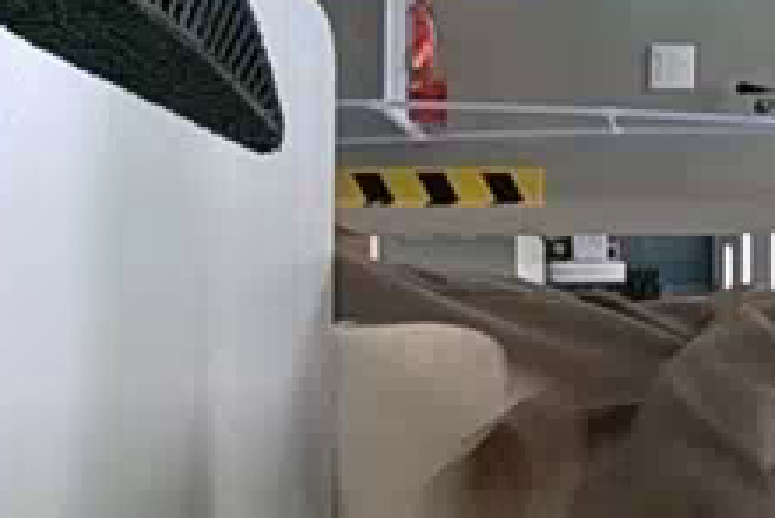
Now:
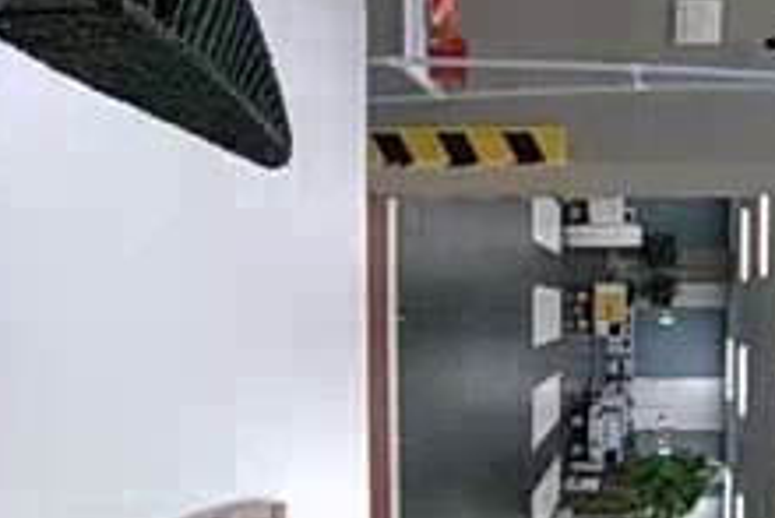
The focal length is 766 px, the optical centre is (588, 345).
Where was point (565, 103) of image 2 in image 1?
[545, 146]
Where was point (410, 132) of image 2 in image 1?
[390, 172]
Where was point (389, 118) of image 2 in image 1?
[370, 158]
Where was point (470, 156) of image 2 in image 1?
[450, 195]
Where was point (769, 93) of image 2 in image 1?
[740, 137]
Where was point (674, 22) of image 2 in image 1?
[649, 69]
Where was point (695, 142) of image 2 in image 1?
[671, 183]
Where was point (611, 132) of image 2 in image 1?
[589, 173]
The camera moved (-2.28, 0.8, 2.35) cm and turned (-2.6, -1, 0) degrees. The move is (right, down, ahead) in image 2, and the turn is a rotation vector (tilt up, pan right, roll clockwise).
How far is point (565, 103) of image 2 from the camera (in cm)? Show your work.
Match in image 1: (545, 146)
Lens distortion: small
Without the rotation = (545, 146) rotated by (2.6, 1, 0) degrees = (558, 109)
Disparity in x = 558 − 565 = -7 px, too small to triangulate
Depth by eye ≈ 207.9 cm
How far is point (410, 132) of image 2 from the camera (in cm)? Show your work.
Match in image 1: (390, 172)
Lens distortion: small
Without the rotation = (390, 172) rotated by (2.6, 1, 0) degrees = (402, 136)
Disparity in x = 402 − 410 = -8 px, too small to triangulate
Depth by eye ≈ 212.9 cm
